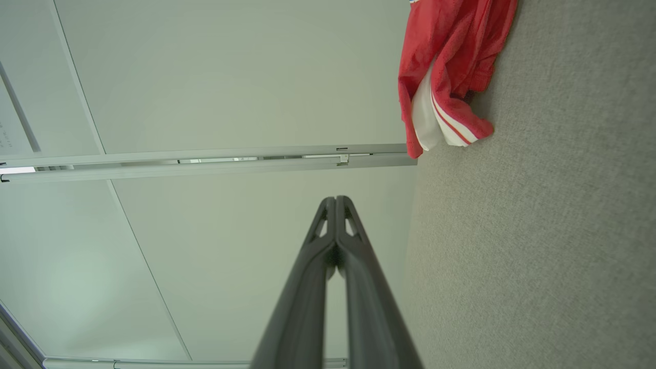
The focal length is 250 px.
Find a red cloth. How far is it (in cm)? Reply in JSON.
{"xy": [456, 29], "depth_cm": 19.2}
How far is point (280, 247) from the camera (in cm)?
89.0
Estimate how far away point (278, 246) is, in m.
0.890
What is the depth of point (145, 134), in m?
0.733
